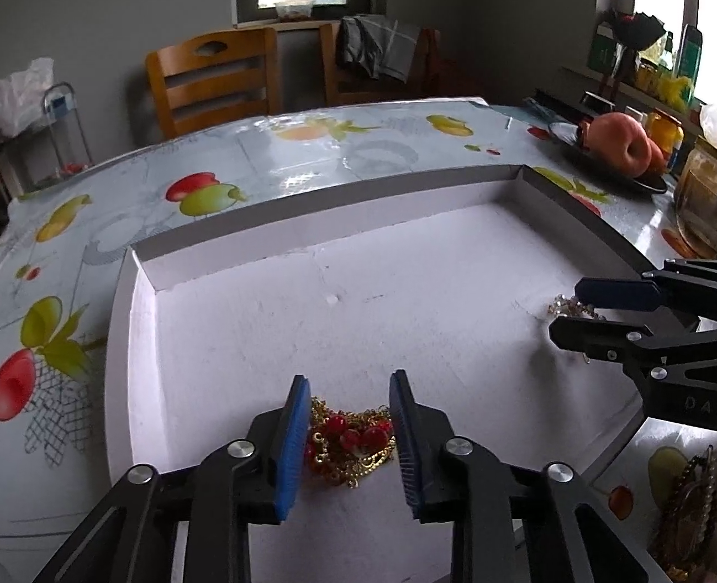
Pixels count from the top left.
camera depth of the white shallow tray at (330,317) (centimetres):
17
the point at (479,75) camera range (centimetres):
108
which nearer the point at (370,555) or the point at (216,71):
point at (370,555)
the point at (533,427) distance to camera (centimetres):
13
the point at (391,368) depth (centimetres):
15
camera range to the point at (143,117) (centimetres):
86
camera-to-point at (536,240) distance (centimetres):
23
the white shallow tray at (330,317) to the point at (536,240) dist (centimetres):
17
